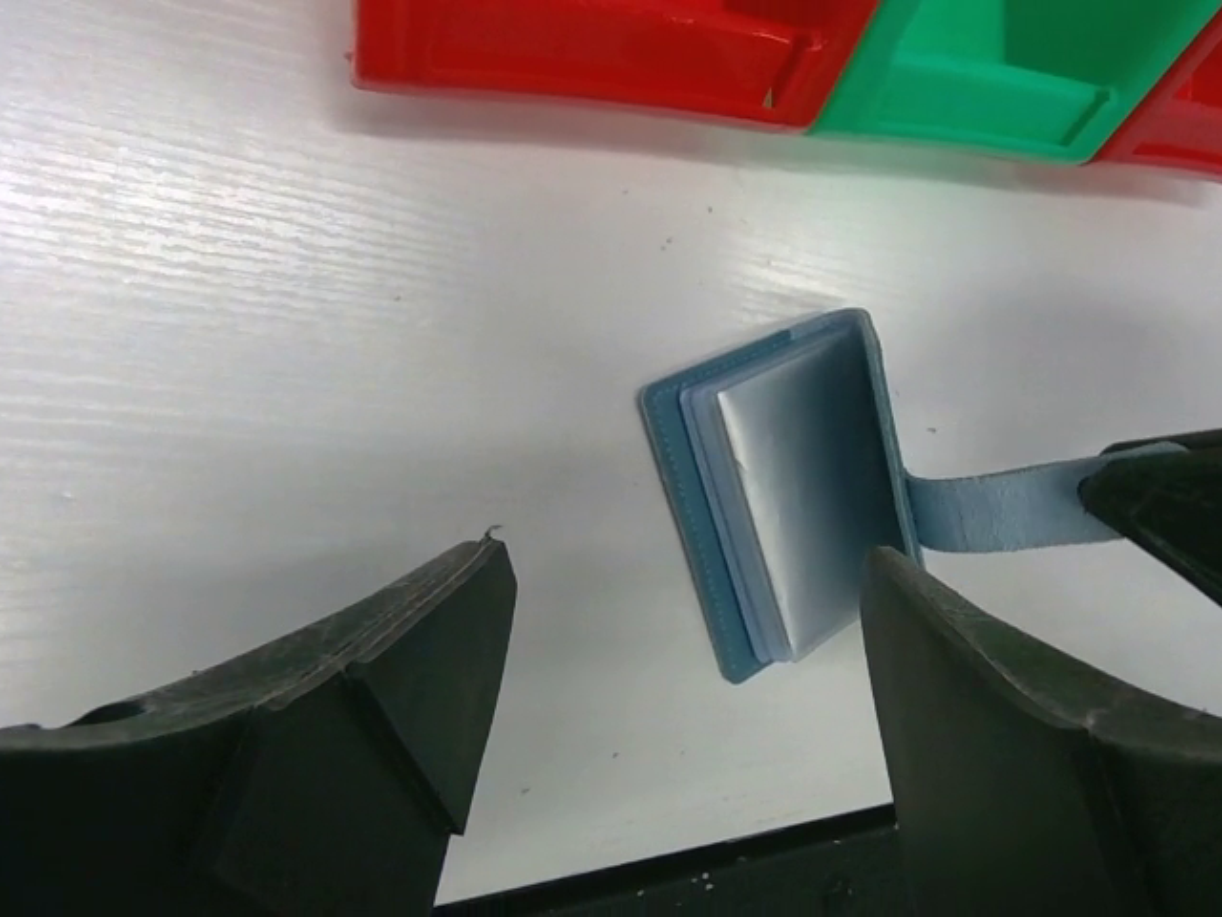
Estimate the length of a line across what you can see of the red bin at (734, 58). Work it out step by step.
Physical size: about 11.9 cm
Edges: (354, 63), (842, 63)
Size in the image = 842 - 354 = 488 px
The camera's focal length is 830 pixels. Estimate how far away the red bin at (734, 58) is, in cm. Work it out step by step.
Depth = focal length * physical size / size in the image = 830 * 11.9 / 488 = 20.2 cm
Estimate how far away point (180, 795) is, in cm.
5.9
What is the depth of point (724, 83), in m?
0.210
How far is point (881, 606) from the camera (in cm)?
13.0
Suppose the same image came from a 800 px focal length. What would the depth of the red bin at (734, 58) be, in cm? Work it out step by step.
Depth = focal length * physical size / size in the image = 800 * 11.9 / 488 = 19.5 cm
